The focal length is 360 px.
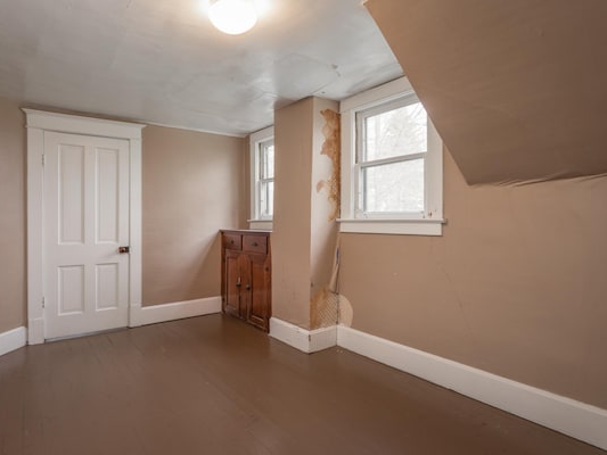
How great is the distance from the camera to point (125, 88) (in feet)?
9.27

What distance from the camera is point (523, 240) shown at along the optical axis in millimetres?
2200

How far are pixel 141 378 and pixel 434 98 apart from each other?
2.63m

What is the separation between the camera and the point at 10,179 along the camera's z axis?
3.01m

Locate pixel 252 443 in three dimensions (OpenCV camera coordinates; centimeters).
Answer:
(-26, 110, 183)

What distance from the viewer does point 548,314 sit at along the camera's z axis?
2113mm

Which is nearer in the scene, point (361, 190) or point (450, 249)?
point (450, 249)

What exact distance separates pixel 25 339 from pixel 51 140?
1.84 meters

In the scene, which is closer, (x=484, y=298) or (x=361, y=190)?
(x=484, y=298)

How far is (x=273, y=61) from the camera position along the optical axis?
2427 mm

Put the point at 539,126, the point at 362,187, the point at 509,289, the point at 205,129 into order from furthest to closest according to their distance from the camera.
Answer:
the point at 205,129, the point at 362,187, the point at 509,289, the point at 539,126

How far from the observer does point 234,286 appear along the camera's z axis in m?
4.17

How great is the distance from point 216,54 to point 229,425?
2235mm

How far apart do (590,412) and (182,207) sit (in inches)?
148

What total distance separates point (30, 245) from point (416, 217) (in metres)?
3.35

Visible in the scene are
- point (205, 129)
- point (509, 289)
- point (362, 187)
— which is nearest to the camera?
point (509, 289)

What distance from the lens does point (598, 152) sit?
1836mm

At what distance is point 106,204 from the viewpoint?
11.7ft

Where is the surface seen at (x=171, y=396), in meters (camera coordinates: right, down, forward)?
(-0.85, 1.08, 2.28)

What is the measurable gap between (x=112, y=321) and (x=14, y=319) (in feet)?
2.73

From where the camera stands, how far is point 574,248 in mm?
2025

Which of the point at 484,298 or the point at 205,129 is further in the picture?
the point at 205,129

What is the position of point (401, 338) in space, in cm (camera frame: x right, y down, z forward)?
(73, 83, 278)
